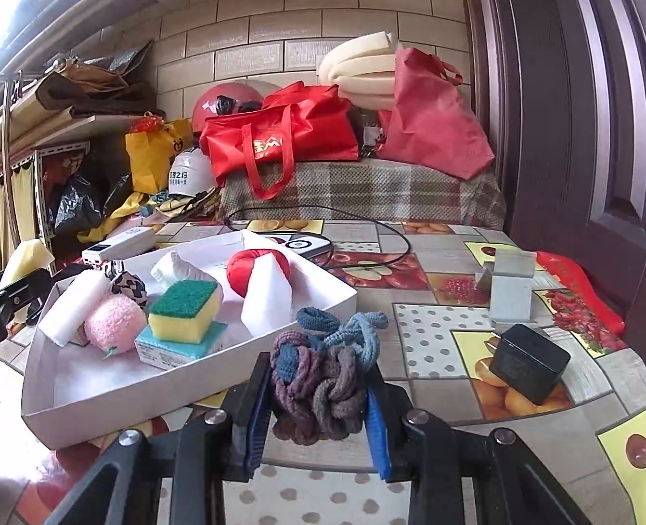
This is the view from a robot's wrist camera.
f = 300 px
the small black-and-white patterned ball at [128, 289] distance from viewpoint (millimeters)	267
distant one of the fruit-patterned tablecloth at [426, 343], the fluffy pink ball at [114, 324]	fruit-patterned tablecloth
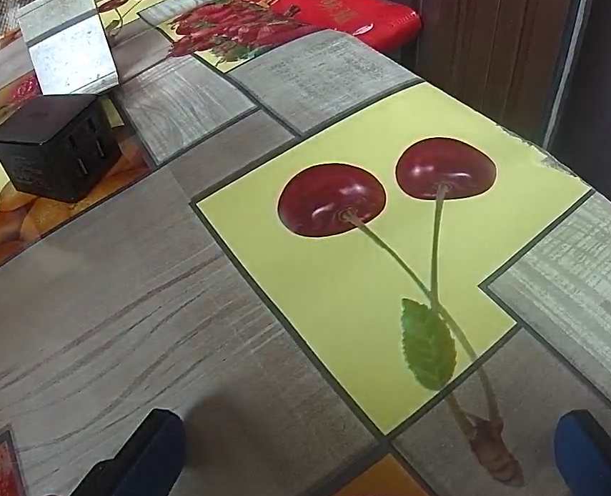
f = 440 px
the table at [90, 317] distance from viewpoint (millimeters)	145
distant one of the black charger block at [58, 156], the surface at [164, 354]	black charger block at [58, 156]
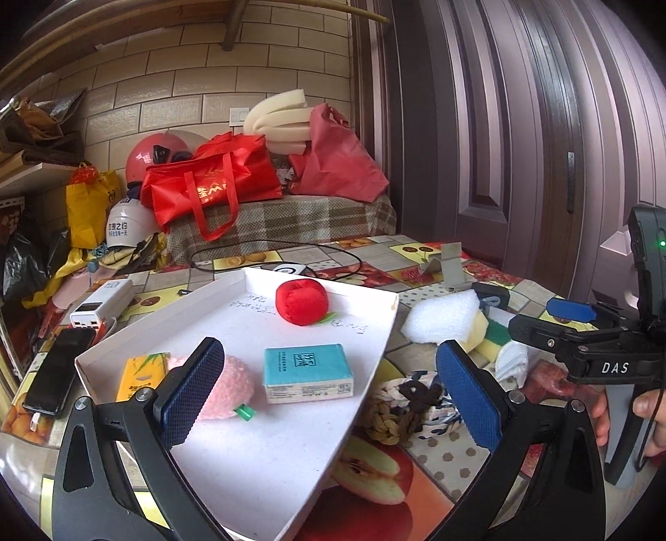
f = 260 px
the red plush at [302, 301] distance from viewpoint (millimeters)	297
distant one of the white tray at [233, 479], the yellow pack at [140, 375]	yellow pack
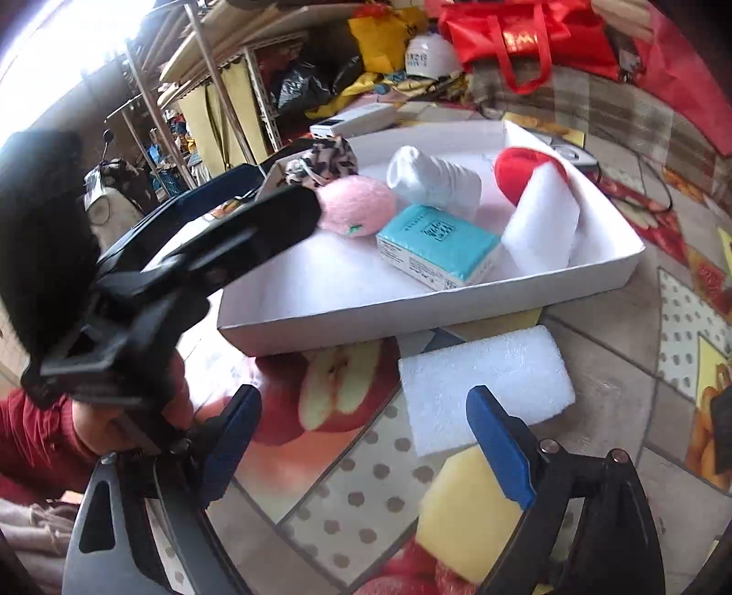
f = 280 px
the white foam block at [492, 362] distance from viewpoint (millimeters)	131
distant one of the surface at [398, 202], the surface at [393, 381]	surface at [398, 202]
